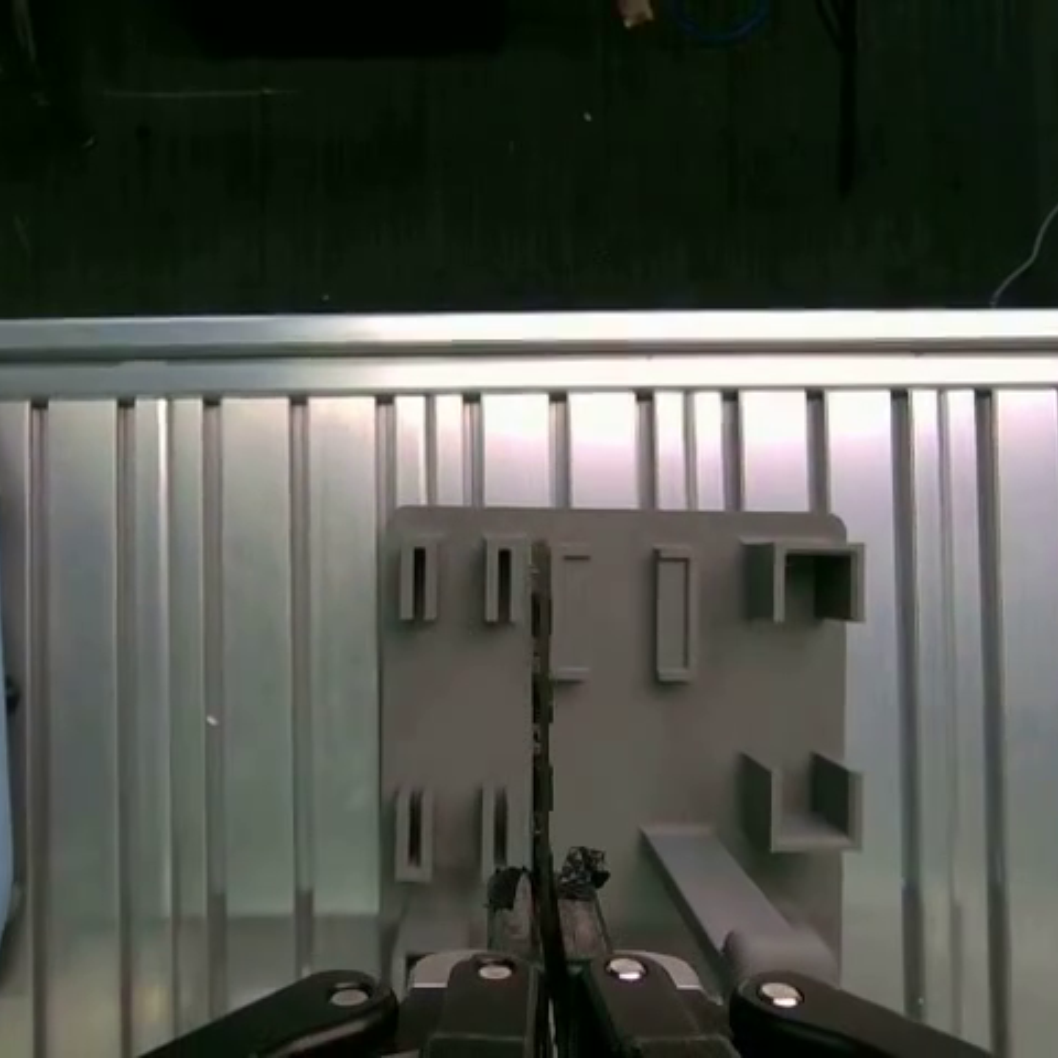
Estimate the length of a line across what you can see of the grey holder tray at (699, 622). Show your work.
Real size ≈ 20.6 cm
Edge pixels: (382, 744), (843, 749)
Size in pixels = √((843 − 382)² + (749 − 744)²) = 461 px
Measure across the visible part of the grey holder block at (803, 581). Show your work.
Real size ≈ 4.7 cm
Edge pixels: (746, 581), (862, 581)
Size in pixels = 862 − 746 = 116 px
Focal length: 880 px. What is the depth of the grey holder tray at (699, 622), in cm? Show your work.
Distance = focal length × real size ÷ size in pixels = 880 × 20.6 ÷ 461 = 39.3 cm
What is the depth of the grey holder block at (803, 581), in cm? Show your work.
Distance = focal length × real size ÷ size in pixels = 880 × 4.7 ÷ 116 = 35.7 cm
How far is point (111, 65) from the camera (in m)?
1.22
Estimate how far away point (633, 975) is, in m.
0.11
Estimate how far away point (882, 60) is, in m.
1.25
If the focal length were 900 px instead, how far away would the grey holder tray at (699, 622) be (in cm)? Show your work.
Distance = focal length × real size ÷ size in pixels = 900 × 20.6 ÷ 461 = 40.2 cm
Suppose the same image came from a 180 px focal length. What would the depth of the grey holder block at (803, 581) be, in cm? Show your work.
Distance = focal length × real size ÷ size in pixels = 180 × 4.7 ÷ 116 = 7.3 cm
